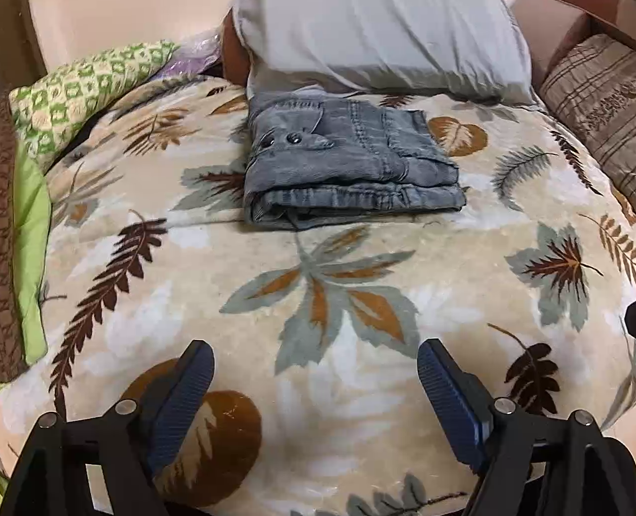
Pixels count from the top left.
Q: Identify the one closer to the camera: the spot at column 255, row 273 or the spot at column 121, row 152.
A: the spot at column 255, row 273
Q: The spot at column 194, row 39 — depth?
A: approx. 603 mm
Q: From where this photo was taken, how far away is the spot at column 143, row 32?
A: approx. 638 mm
